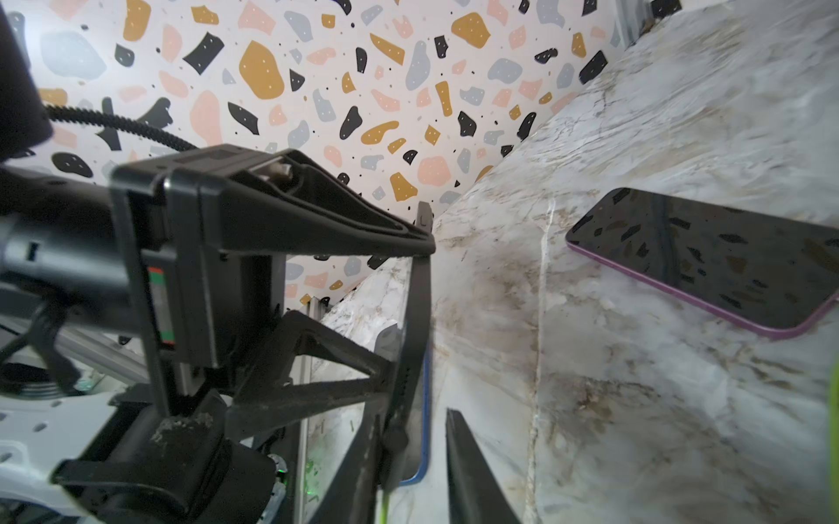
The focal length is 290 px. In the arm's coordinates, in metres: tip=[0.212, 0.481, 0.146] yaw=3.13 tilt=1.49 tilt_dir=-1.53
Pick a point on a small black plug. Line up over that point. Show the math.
Small black plug: pixel (394, 442)
Going straight down, the gripper lands at: (415, 427)
Error right in the image ≈ -0.004 m
Error up in the image ≈ -0.006 m
Image right, in the arm's axes = (cos(yaw), sin(yaw)) = (cos(3.13), sin(3.13)) = (-1.000, 0.012)
Image up, in the arm's axes = (-sin(yaw), cos(yaw)) = (-0.012, -1.000)
Move = error right · image right + error up · image up = -0.004 · (-1.000, 0.012) + (-0.006) · (-0.012, -1.000) = (0.004, 0.006) m
Target = tip + move = (0.212, 0.481) + (0.004, 0.006) = (0.216, 0.487) m
Length of the move = √(0.004² + 0.006²) = 0.007 m
Lined up already (within 0.02 m)? 0.007 < 0.02, so yes
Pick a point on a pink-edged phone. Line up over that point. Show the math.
Pink-edged phone: pixel (707, 262)
Going straight down, the gripper lands at: (415, 427)
Error right in the image ≈ 0.147 m
Error up in the image ≈ 0.104 m
Image right, in the arm's axes = (cos(yaw), sin(yaw)) = (cos(3.13), sin(3.13)) = (-1.000, 0.012)
Image up, in the arm's axes = (-sin(yaw), cos(yaw)) = (-0.012, -1.000)
Move = error right · image right + error up · image up = 0.147 · (-1.000, 0.012) + 0.104 · (-0.012, -1.000) = (-0.148, -0.102) m
Target = tip + move = (0.212, 0.481) + (-0.148, -0.102) = (0.064, 0.379) m
Length of the move = √((-0.148)² + (-0.102)²) = 0.180 m
Lined up already (within 0.02 m)? 0.180 ≥ 0.02, so no
